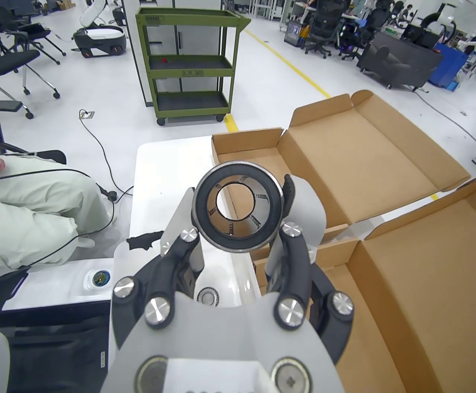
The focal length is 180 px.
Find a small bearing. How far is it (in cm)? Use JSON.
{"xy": [207, 297], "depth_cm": 30.2}
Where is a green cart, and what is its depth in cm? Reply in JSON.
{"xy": [187, 63], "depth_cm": 128.9}
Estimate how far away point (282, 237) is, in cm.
8.4
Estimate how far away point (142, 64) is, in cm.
138.6
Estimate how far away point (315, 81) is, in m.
2.192
